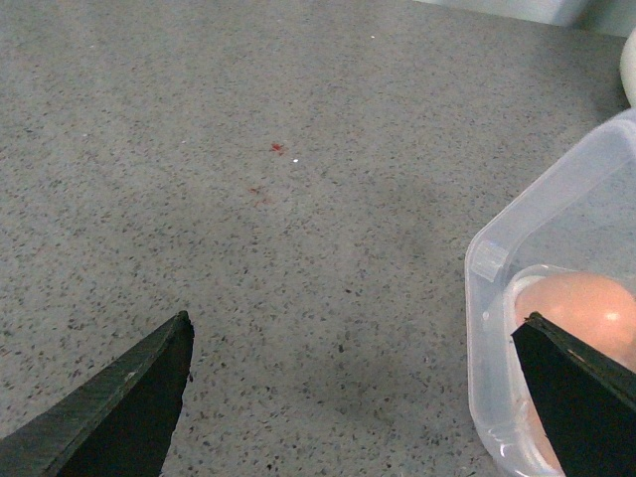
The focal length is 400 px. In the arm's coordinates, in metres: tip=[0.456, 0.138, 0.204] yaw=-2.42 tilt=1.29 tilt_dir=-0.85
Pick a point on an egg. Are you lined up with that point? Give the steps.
Egg: pixel (590, 305)
Where the gripper would land if lowered straight down: (330, 445)
Gap right in the picture ≈ 0.098 m
Gap up in the picture ≈ 0.034 m
Picture right, in the arm's axes = (cos(yaw), sin(yaw)) = (cos(-2.42), sin(-2.42)) = (-0.751, -0.661)
Picture up, in the arm's axes = (-sin(yaw), cos(yaw)) = (0.661, -0.751)
Move = gap right × picture right + gap up × picture up = 0.098 × (-0.751, -0.661) + 0.034 × (0.661, -0.751) = (-0.051, -0.090) m
Goal = tip + move = (0.456, 0.138) + (-0.051, -0.090) = (0.405, 0.048) m
Length of the move = √((-0.051)² + (-0.090)²) = 0.103 m
Lined up (within 0.02 m)? 0.103 ≥ 0.02, so no
